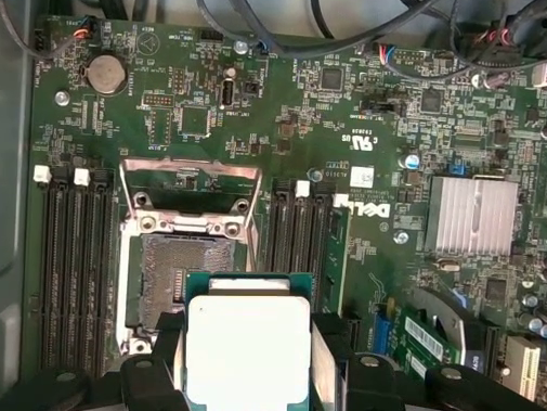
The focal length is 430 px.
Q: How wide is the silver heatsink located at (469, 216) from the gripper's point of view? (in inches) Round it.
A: Around 2in, I'd say.
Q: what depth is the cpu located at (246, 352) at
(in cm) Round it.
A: The camera is 14cm from the cpu located at (246, 352).
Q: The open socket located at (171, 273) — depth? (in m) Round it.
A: Estimated at 0.24m.
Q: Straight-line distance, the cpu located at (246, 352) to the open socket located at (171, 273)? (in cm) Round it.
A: Best guess: 10cm.
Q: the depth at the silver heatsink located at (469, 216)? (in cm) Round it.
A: 24cm from the camera.
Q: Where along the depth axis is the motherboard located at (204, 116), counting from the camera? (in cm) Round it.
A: About 24cm from the camera.
